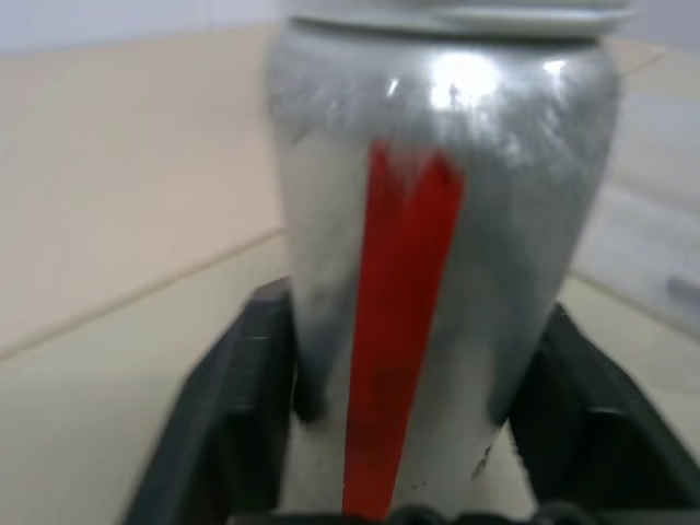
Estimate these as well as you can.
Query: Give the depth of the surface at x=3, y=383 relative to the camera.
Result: Somewhere near 118 millimetres.
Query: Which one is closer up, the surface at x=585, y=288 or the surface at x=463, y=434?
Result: Pretty sure it's the surface at x=463, y=434.
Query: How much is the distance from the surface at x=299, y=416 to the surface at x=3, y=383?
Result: Looks like 95 millimetres.
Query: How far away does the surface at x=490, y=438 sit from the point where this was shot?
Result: Depth: 77 millimetres.
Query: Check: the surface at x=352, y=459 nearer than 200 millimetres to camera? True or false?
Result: true
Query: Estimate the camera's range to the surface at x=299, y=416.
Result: It's roughly 81 millimetres from the lens.
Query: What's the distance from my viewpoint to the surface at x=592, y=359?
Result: 66 millimetres.
